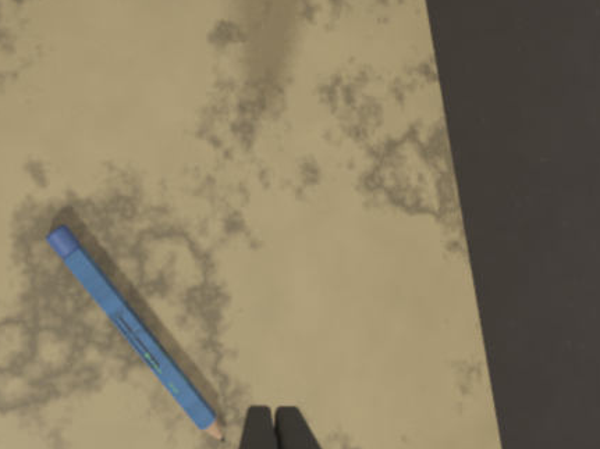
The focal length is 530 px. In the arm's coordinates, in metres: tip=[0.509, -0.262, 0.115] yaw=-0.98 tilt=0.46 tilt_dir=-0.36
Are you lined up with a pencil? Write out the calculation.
Pencil: at (134, 330)
Where the gripper would land: (163, 364)
Error right in the image ≈ -0.011 m
Error up in the image ≈ 0.014 m
Image right, in the arm's axes = (cos(yaw), sin(yaw)) = (cos(-0.98), sin(-0.98)) = (0.557, -0.830)
Image up, in the arm's axes = (-sin(yaw), cos(yaw)) = (0.830, 0.557)
Move = error right × image right + error up × image up = -0.011 × (0.557, -0.830) + 0.014 × (0.830, 0.557) = (0.005, 0.017) m
Goal = tip + move = (0.509, -0.262) + (0.005, 0.017) = (0.514, -0.245) m
Length of the move = √(0.005² + 0.017²) = 0.018 m
Lined up (within 0.02 m)? 0.018 < 0.02, so yes
